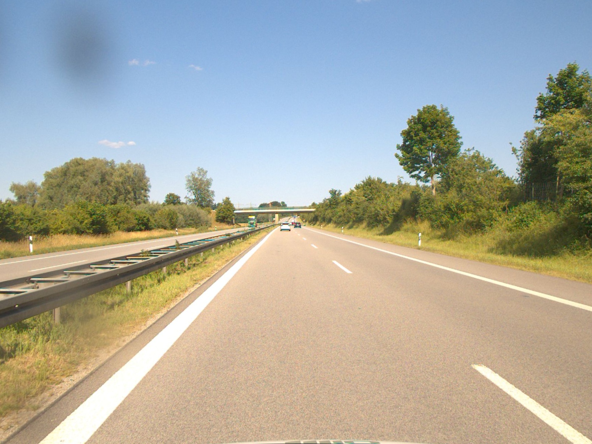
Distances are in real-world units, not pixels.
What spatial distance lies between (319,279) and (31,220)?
5056 cm

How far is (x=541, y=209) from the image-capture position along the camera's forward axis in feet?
109

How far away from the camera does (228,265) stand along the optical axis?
824 inches

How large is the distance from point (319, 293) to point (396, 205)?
59112 millimetres

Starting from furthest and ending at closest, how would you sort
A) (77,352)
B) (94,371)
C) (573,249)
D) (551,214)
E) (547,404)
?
(551,214) > (573,249) > (77,352) > (94,371) > (547,404)

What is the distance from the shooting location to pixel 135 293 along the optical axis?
38.2ft

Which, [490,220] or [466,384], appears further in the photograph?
[490,220]

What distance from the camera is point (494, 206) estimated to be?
124 feet

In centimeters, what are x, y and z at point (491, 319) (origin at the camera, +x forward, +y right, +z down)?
(962, 316, 150)

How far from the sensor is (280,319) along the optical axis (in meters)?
9.58

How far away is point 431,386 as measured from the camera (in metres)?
5.66

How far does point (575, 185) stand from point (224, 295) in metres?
17.3

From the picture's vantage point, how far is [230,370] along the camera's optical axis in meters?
6.14

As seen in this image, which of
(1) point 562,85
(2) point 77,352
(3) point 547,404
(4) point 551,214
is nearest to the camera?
(3) point 547,404

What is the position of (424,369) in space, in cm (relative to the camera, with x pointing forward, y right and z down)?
(633, 136, 148)

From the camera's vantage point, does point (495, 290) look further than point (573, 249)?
No

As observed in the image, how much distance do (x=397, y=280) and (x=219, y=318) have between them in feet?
24.6

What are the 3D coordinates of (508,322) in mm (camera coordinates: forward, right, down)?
(9251, 3302, 1491)

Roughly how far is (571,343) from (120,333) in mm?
5945

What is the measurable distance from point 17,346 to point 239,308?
4.44 m

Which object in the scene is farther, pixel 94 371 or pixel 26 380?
pixel 94 371

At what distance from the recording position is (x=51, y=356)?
659cm

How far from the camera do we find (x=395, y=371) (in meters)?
6.16
